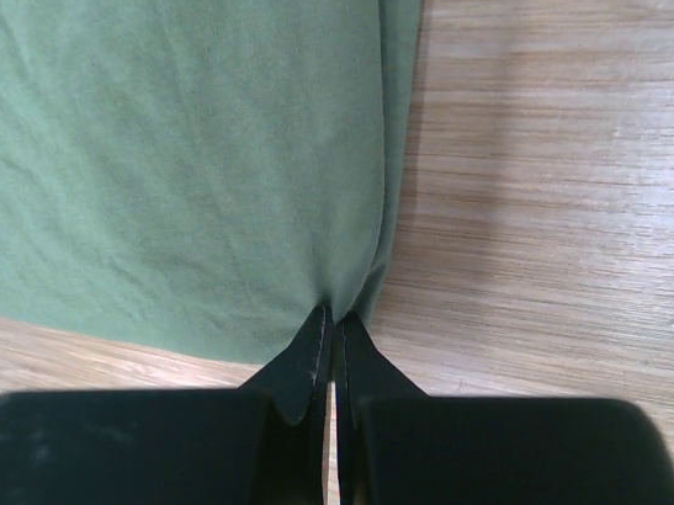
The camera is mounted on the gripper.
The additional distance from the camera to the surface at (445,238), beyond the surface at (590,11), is 3 centimeters.
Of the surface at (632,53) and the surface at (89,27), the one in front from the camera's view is the surface at (632,53).
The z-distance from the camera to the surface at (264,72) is 12 centimeters.
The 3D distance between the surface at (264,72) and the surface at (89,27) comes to 5 centimeters.
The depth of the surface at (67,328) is 20 centimeters.
